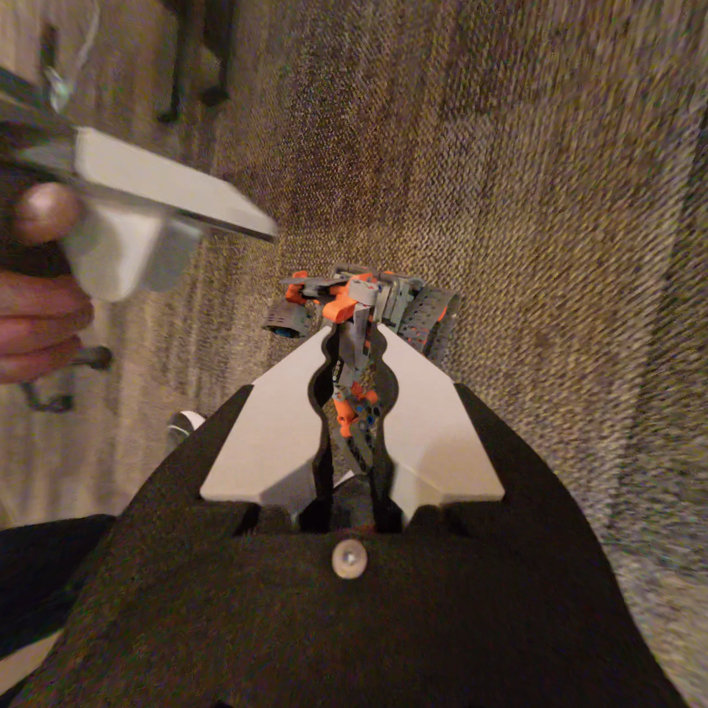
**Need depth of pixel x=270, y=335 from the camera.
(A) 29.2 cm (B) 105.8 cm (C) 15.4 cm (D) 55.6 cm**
D

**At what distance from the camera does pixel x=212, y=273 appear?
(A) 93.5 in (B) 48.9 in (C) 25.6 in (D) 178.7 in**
C

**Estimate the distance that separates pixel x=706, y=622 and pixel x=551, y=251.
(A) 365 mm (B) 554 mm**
A

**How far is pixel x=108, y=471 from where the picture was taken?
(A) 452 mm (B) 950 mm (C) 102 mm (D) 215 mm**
B

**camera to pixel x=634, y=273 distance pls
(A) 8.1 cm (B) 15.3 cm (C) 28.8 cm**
C

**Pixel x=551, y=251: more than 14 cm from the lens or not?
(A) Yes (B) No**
A

